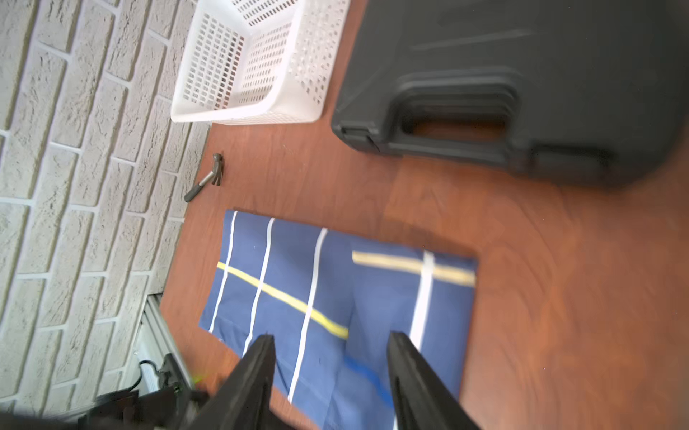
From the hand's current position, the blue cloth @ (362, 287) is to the right.
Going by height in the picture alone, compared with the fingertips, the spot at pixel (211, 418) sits lower.
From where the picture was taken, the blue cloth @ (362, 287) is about 23.6 centimeters away.
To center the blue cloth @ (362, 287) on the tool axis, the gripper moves 2.5 centimeters to the right and 7.9 centimeters down.
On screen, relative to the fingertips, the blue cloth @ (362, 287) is higher.
